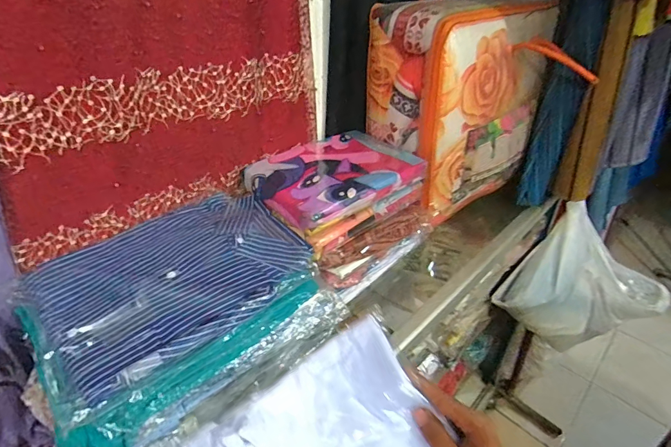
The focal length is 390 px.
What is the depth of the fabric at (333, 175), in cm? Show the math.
Edge pixels: (242, 181), (425, 162)
Physical size ≈ 34.8 cm
Size in the image = √((425 − 242)² + (181 − 162)²) = 184 px
Distance from the camera = focal length × physical size ÷ size in the image = 390 × 34.8 ÷ 184 = 73.8 cm
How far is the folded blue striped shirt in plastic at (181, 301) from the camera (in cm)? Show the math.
Edge pixels: (38, 365), (282, 223)
Physical size ≈ 40.3 cm
Size in the image = √((282 − 38)² + (365 − 223)²) = 282 px
Distance from the camera = focal length × physical size ÷ size in the image = 390 × 40.3 ÷ 282 = 55.7 cm
